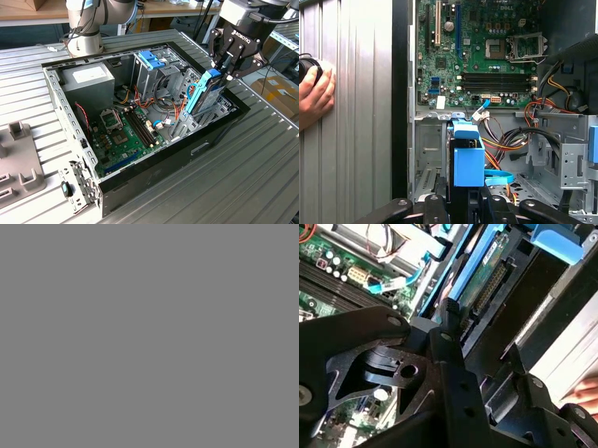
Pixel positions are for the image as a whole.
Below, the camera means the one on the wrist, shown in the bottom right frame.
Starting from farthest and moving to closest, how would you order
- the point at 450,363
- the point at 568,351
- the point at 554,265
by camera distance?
the point at 568,351 → the point at 554,265 → the point at 450,363

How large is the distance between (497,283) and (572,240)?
0.111 ft

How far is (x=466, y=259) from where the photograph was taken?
0.585ft

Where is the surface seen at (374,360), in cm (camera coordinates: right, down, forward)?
(-2.5, 0.8, 10.7)

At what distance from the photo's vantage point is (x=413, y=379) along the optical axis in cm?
11.8

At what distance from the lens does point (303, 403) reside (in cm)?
6.7

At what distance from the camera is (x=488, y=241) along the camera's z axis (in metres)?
0.160

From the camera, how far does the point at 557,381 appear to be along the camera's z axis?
459mm

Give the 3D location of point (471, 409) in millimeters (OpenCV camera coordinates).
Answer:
(6, 20, 84)

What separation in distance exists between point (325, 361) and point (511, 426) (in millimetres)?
70

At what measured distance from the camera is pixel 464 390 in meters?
0.090

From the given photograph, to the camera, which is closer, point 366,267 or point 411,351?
point 411,351

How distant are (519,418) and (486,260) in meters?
0.079

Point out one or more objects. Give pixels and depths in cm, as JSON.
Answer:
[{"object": "disk", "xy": [476, 268], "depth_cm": 16.2}]

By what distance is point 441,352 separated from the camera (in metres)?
0.111

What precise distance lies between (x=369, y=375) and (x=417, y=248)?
28.1 cm

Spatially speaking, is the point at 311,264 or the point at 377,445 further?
the point at 311,264

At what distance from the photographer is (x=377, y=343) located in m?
0.101
